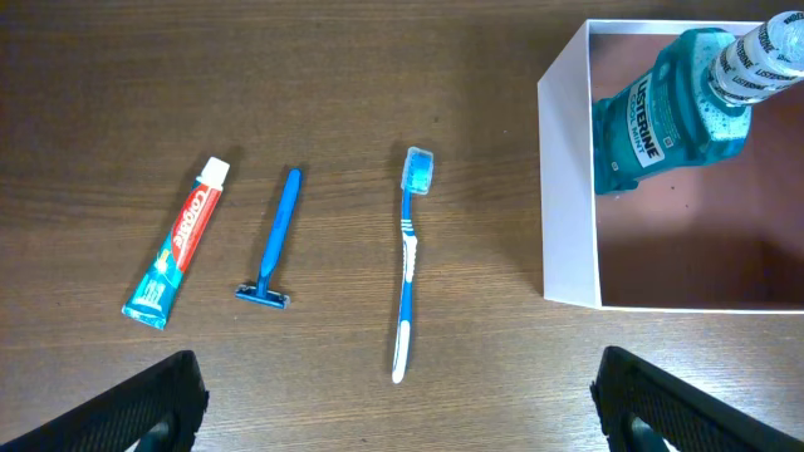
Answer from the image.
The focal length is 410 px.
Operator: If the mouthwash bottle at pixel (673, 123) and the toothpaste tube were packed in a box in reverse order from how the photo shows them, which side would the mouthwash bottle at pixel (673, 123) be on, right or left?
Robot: left
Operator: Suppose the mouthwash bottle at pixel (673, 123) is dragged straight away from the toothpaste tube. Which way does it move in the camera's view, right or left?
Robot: right
